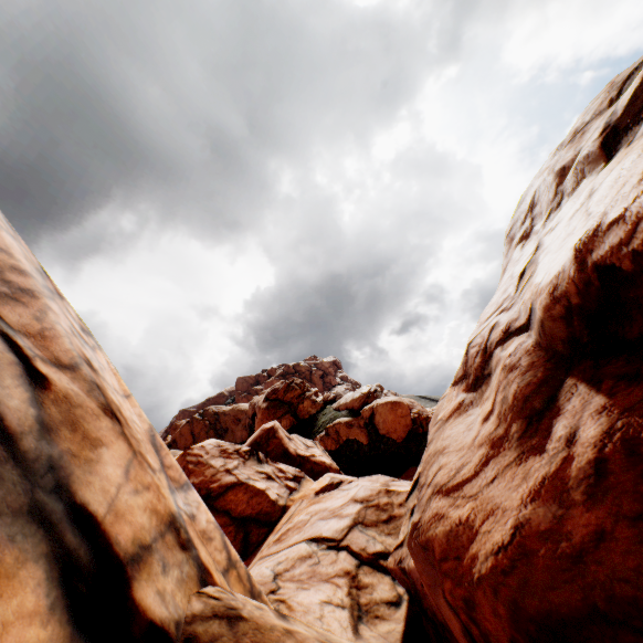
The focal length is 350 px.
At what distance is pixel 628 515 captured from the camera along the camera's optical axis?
3.85 meters

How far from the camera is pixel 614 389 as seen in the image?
4.81 m

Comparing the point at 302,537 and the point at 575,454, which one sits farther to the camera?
the point at 302,537

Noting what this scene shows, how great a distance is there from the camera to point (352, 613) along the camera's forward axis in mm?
7864

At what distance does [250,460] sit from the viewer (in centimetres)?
1983

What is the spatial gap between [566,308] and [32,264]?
9385mm

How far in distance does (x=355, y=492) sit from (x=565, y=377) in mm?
9111

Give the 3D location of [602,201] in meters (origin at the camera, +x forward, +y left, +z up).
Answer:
(6.14, -4.78, 2.03)

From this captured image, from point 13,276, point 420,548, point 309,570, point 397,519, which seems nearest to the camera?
point 13,276

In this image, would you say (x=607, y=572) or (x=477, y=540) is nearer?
(x=607, y=572)

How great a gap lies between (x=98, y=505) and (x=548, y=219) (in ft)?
41.9

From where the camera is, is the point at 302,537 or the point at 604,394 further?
the point at 302,537

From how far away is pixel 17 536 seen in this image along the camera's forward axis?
3.20 meters

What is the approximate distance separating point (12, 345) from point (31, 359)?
11.3 inches

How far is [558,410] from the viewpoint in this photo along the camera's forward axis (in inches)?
213

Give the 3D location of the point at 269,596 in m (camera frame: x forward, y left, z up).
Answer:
(8.34, 1.27, -6.64)

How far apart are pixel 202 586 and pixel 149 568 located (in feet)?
4.28

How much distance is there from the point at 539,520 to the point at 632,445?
4.80 ft

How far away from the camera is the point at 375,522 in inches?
431

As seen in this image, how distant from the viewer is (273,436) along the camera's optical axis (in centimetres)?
2332

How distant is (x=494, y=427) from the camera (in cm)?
656

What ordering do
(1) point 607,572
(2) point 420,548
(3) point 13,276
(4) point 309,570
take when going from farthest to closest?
(4) point 309,570
(2) point 420,548
(3) point 13,276
(1) point 607,572

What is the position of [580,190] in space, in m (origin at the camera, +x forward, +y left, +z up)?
(9.05, -6.50, 3.27)
